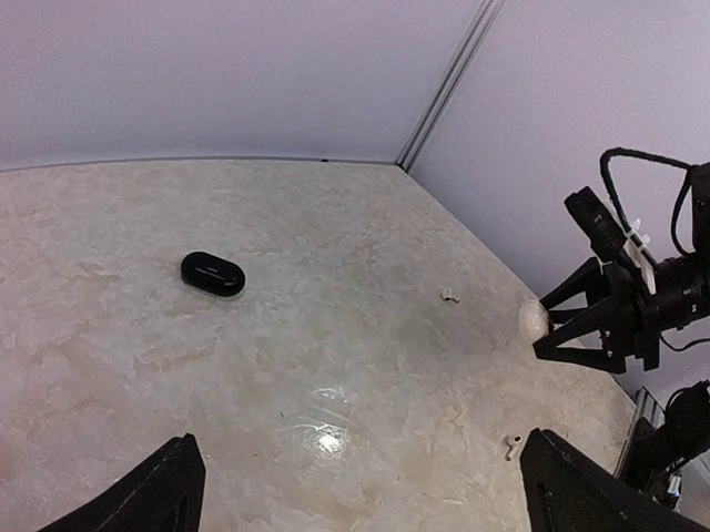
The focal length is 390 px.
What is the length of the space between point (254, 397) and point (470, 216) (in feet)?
2.19

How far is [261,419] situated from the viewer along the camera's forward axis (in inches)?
11.58

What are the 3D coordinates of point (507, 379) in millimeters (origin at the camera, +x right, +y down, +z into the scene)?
(192, 143, 459)

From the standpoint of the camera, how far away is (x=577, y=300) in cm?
66.9

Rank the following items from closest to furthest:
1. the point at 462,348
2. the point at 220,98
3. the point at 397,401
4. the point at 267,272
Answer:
the point at 397,401 < the point at 267,272 < the point at 462,348 < the point at 220,98

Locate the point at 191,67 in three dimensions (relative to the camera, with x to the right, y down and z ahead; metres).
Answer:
(-0.230, -0.279, 0.466)

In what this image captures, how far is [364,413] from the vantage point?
0.34 meters

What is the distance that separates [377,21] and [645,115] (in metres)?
0.51

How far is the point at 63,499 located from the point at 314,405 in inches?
8.67

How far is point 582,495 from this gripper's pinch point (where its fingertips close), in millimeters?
56

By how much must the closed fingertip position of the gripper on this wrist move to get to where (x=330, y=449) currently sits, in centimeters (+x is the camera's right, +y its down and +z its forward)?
(-2.3, 10.0, 20.4)

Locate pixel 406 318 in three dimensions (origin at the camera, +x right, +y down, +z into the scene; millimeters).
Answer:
(61, 63, 470)

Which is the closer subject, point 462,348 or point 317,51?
point 462,348

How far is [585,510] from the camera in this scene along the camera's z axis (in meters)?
0.06

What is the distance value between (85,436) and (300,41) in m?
0.58

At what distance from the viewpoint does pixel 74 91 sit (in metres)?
0.38

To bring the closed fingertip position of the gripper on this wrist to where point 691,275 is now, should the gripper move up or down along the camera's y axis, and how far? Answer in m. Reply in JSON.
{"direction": "up", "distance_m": 0.044}

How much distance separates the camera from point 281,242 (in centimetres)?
48.0

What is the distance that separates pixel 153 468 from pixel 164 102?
54.3 centimetres

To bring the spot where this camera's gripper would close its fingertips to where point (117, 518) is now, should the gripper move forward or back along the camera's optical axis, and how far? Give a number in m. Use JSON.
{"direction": "back", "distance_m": 0.040}

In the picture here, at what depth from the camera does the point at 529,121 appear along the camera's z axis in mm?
703

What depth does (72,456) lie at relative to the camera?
7.84 inches

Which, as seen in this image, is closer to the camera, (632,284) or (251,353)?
(632,284)

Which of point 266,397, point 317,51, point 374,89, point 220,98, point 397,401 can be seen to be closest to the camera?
point 266,397

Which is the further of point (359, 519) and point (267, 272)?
point (267, 272)

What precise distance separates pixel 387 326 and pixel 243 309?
164 mm

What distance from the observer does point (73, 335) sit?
0.874 feet
